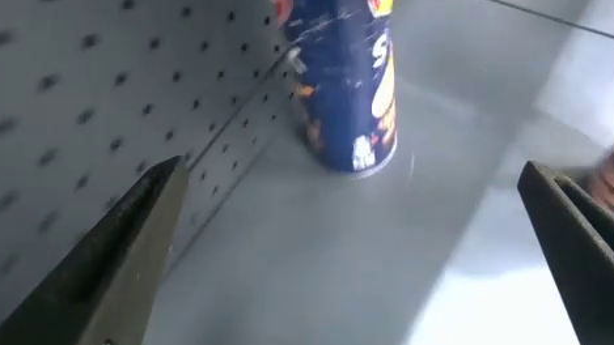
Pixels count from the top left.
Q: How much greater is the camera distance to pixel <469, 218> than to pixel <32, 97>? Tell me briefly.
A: The camera's distance to pixel <469, 218> is greater than its distance to pixel <32, 97> by 110 mm.
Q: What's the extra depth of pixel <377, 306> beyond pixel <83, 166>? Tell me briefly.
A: The difference in camera distance, pixel <377, 306> minus pixel <83, 166>, is 54 mm.
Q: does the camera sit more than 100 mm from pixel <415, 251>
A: yes
